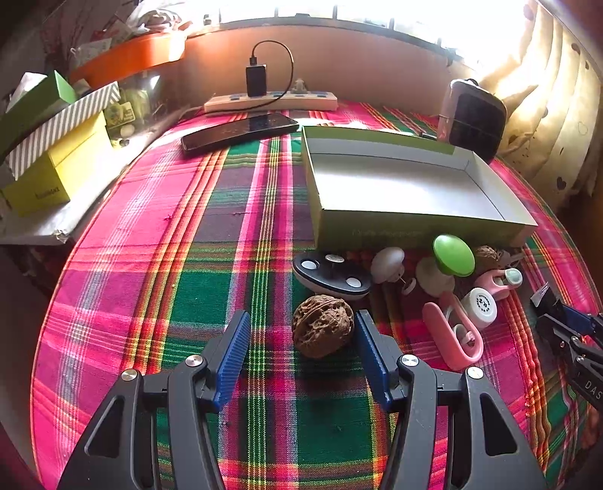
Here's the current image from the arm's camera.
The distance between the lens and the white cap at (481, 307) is 11.1 centimetres.
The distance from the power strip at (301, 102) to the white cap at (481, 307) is 42.0 centimetres.
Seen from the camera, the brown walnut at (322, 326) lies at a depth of 9.7 centimetres.
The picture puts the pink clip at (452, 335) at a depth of 10.2 centimetres.
